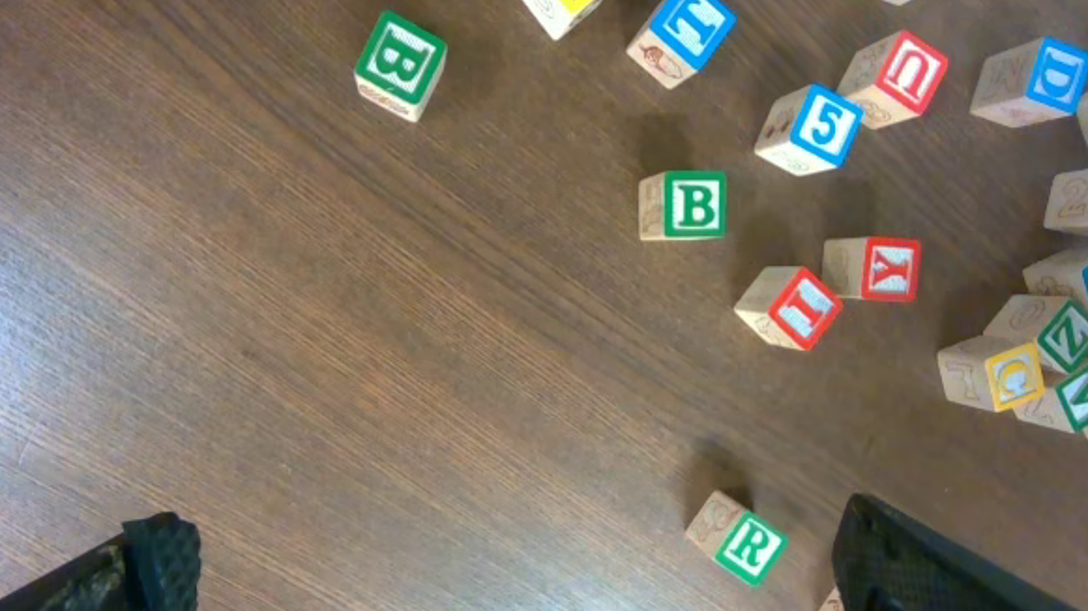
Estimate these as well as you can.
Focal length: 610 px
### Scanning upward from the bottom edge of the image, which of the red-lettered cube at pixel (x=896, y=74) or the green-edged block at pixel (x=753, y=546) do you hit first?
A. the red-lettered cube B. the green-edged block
B.

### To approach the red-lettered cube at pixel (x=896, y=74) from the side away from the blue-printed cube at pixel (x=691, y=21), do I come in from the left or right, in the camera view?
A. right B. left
A.

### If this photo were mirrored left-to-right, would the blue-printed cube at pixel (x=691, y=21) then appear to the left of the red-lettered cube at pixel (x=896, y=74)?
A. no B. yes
A.

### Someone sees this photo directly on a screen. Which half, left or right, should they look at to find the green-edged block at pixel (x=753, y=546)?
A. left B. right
B.

